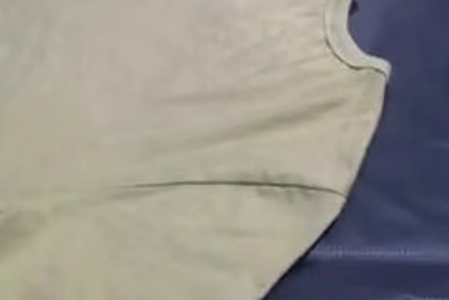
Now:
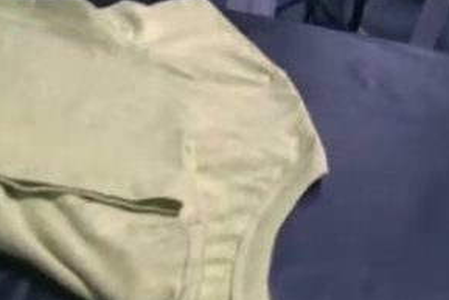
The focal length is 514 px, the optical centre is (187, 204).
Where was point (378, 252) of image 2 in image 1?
[439, 77]
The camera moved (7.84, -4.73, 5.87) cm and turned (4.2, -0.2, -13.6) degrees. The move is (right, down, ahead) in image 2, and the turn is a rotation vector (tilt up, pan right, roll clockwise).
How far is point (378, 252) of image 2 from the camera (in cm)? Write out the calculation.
In image 1: (439, 77)
Lens distortion: small
With the camera's turn undone = (439, 77) rotated by (-4.2, 0.2, 13.6) degrees = (457, 178)
Shift in x = 457 - 378 = 79 px
Pixels from centre = 457 - 187 = 270 px
Depth = (focal length × move right - pixels from centre × move ahead) / shift = (514 × 7.84 - 270 × 5.87) / 79 = (4029.76 - 1584.9) / 79 = 2444.86 / 79 = 30.9 cm
